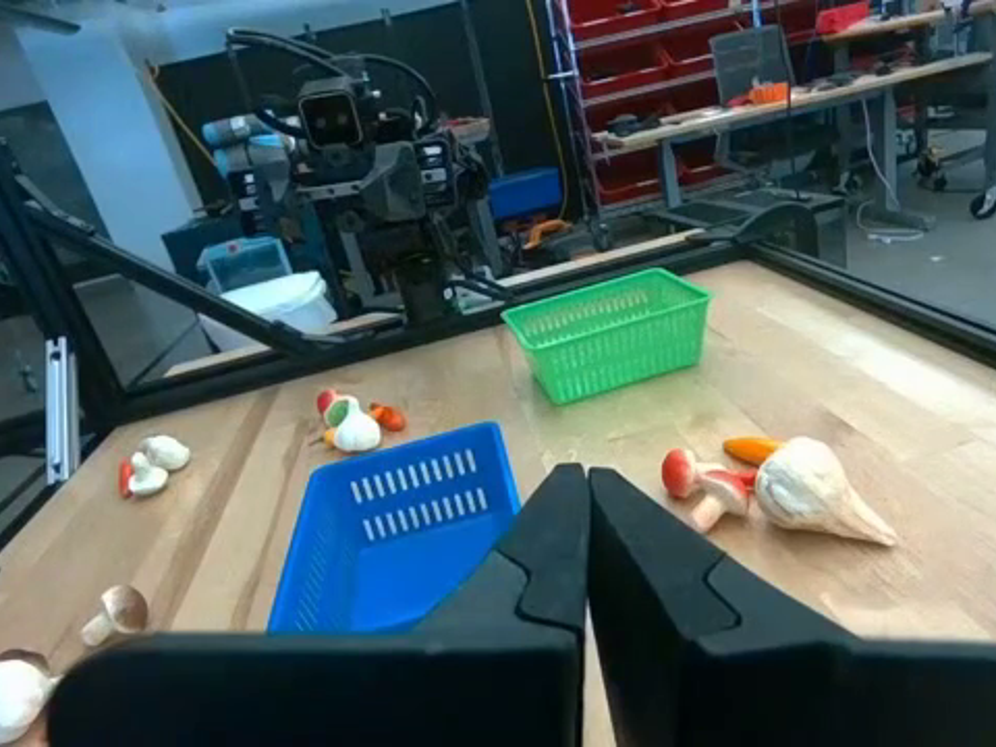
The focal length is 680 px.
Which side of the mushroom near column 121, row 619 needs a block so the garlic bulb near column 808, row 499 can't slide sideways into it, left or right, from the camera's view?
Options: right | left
right
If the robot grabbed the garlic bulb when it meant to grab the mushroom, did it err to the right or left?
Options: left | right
right
